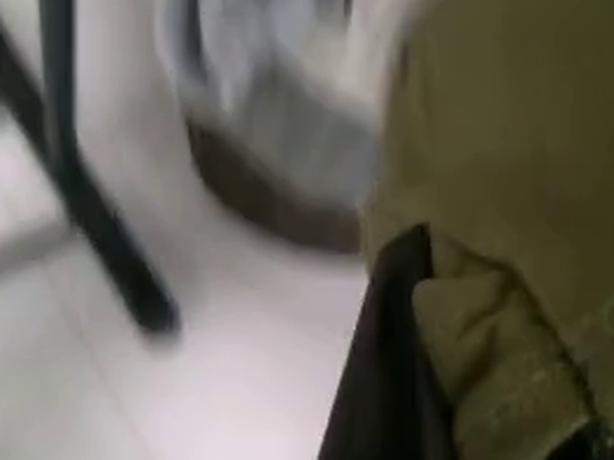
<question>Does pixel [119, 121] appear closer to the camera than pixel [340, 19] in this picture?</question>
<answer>nope</answer>
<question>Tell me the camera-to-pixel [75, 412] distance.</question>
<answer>about 0.698 m</answer>
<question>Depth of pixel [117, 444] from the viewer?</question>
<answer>about 0.696 m</answer>
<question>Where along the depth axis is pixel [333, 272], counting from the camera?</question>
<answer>about 0.823 m</answer>
